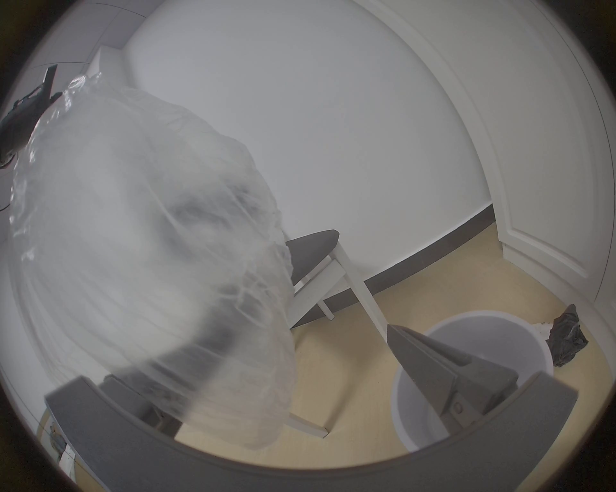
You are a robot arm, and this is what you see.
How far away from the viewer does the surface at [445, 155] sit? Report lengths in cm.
47.4
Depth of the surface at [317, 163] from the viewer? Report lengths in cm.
57.1
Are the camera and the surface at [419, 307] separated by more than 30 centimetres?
Yes
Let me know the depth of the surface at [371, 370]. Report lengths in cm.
42.2
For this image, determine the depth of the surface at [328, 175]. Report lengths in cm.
58.2
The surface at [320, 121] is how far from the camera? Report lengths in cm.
51.3
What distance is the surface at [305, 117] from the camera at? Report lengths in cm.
51.3
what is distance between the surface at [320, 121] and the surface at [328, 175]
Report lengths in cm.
20.5
